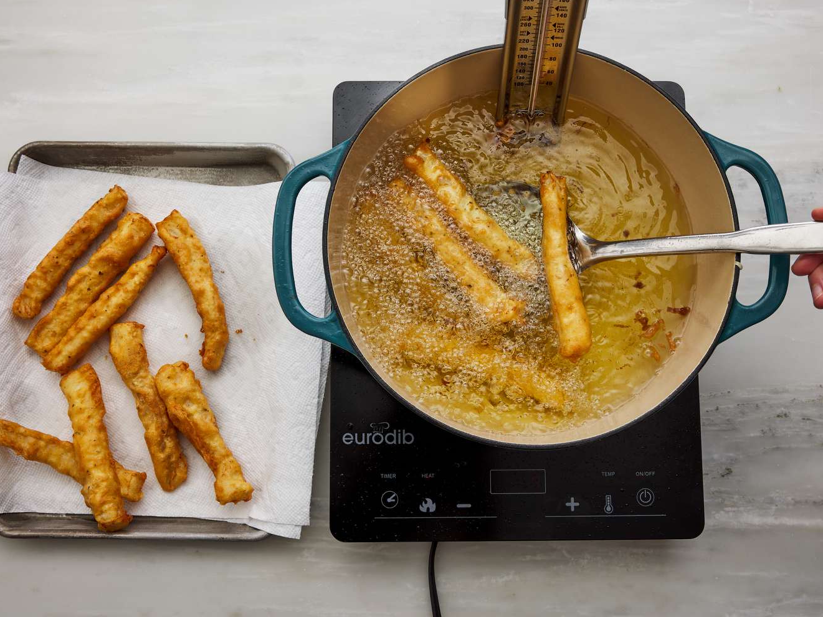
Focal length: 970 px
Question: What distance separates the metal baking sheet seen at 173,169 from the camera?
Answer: 820 millimetres

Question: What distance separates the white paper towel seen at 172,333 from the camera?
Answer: 797 millimetres

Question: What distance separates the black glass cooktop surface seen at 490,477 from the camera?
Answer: 752 millimetres

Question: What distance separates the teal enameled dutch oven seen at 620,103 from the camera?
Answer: 718 millimetres

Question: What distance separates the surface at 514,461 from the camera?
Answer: 753 millimetres

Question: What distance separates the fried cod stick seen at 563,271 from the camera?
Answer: 692 millimetres

